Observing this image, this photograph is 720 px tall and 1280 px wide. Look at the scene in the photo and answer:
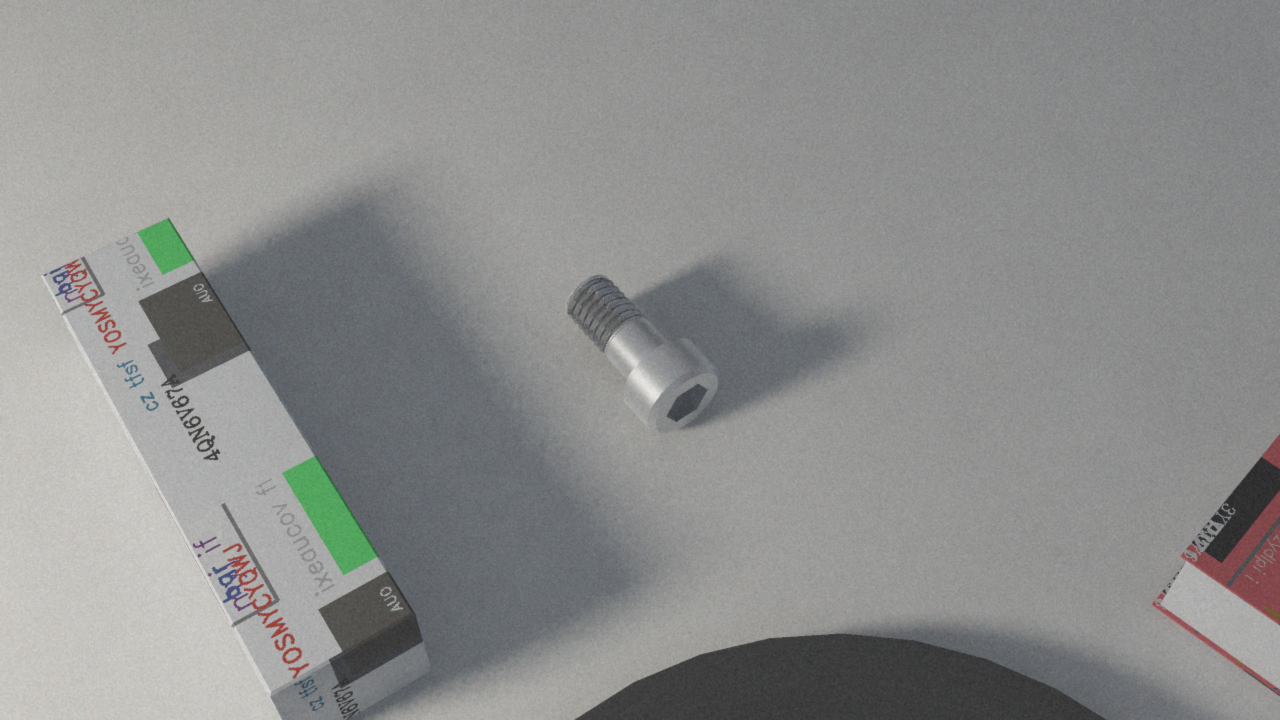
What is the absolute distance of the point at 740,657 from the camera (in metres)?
0.48

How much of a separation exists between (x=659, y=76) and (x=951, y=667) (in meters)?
0.28

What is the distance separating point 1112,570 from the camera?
509 mm

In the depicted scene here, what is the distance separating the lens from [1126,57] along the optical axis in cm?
64.2

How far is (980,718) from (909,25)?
31.0 centimetres

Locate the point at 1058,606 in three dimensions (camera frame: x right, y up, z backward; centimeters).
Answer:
(13.4, -7.9, -50.2)

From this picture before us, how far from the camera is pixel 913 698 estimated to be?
47.1cm

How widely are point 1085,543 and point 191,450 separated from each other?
0.29 metres

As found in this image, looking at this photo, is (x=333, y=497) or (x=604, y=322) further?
(x=604, y=322)

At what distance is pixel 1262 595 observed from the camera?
46.6 centimetres

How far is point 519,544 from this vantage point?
516 millimetres

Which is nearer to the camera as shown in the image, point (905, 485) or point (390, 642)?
point (390, 642)

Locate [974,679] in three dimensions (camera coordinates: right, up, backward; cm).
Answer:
(10.1, -9.7, -47.3)

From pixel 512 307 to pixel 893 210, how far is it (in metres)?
0.15

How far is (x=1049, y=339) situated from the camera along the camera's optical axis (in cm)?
56.2

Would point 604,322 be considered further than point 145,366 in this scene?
Yes

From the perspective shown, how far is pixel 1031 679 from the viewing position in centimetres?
47.2
